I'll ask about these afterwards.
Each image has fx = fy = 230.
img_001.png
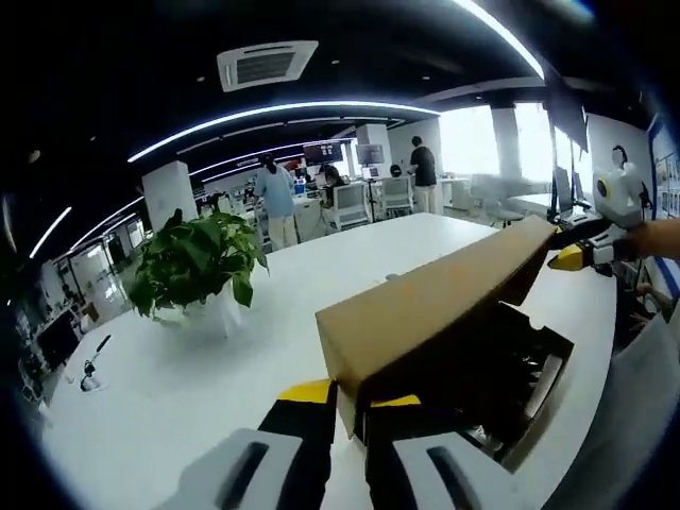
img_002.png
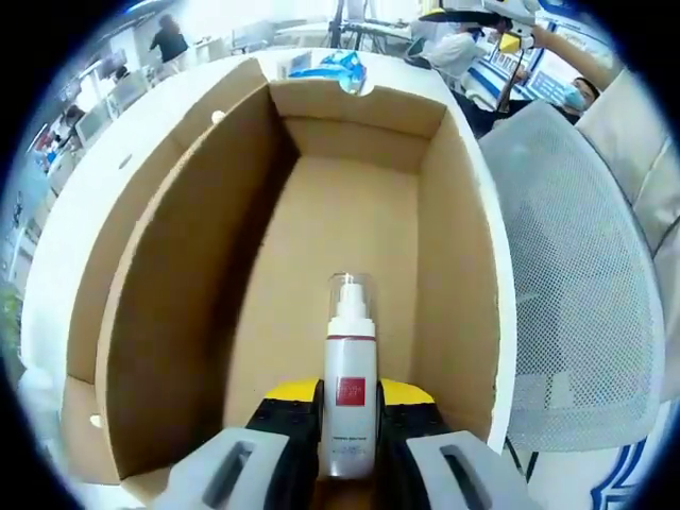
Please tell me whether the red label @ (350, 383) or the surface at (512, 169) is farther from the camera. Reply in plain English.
Seen from the camera, of the red label @ (350, 383) and the surface at (512, 169) the further one is the surface at (512, 169).
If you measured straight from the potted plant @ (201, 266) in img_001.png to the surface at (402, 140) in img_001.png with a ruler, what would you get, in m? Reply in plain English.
The straight-line distance between the potted plant @ (201, 266) in img_001.png and the surface at (402, 140) in img_001.png is 6.37 m.
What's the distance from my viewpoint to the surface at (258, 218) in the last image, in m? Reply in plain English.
Relative to the camera, the surface at (258, 218) in the last image sits at a depth of 0.17 m.
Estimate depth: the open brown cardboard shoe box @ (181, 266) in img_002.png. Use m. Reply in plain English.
The estimated depth of the open brown cardboard shoe box @ (181, 266) in img_002.png from the camera is 0.10 m.
